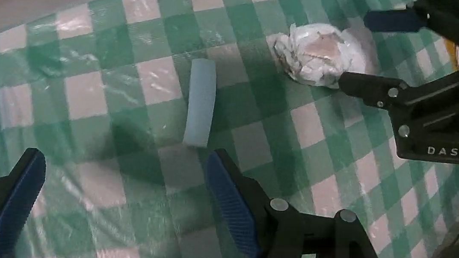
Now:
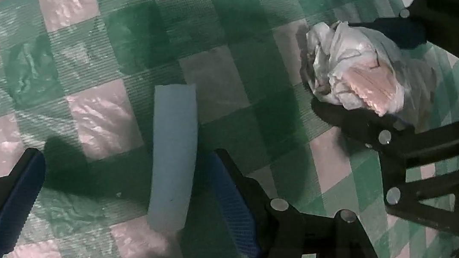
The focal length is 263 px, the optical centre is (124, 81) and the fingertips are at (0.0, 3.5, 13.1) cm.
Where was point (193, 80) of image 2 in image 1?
[214, 59]
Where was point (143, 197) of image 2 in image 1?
[180, 130]
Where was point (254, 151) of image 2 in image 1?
[250, 110]
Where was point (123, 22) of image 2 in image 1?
[174, 23]
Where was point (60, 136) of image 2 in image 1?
[129, 88]
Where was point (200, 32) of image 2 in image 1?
[220, 33]
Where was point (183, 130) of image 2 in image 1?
[207, 87]
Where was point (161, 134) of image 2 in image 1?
[194, 88]
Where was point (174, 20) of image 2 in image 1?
[205, 25]
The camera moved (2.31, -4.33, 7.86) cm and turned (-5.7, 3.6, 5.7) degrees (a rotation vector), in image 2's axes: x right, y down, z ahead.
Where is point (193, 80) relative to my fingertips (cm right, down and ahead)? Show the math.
In image 1: (214, 59)
Lens distortion: small
Without the rotation = (214, 59) rotated by (5.7, -3.6, -5.7) degrees = (193, 25)
Disparity in y = 25 - 80 = -55 px
Pixels from centre = 25 - 81 = -56 px
Depth = (focal length * move down - pixels from centre * move ahead) / disparity = (263 * (-4.33) - (-56) * 7.86) / (-55) = (-1138.79 - (-440.16)) / (-55) = -698.63 / (-55) = 12.7 cm
Right of the camera = (x - centre x) * depth / focal length = (193 - 124) * 12.7 / 263 = 3.3 cm
Down from the camera = (y - centre y) * depth / focal length = (80 - 81) * 12.7 / 263 = 0.0 cm
From the fingertips = (right, down, depth) - fingertips = (3.3, 0.0, 12.7) - (0.0, 3.5, 13.1) = (3.3, -3.5, -0.4) cm
Is that point where the fingertips would close? no
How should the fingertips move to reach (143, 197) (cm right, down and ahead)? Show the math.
In image 1: (180, 130)
Lens distortion: small
Without the rotation = (180, 130) rotated by (5.7, -3.6, -5.7) degrees = (166, 98)
Disparity in y = 98 - 197 = -99 px
Pixels from centre = 98 - 81 = 17 px
Depth = (focal length * move down - pixels from centre * move ahead) / disparity = (263 * (-4.33) - 17 * 7.86) / (-99) = (-1138.79 - 133.62) / (-99) = -1272.41 / (-99) = 12.9 cm
Right of the camera ~ 1.0 cm
Down from the camera ~ 6.1 cm
From the fingertips = (right, down, depth) - fingertips = (1.0, 6.1, 12.9) - (0.0, 3.5, 13.1) = (1.0, 2.6, -0.2) cm
Is that point where the fingertips would close? no
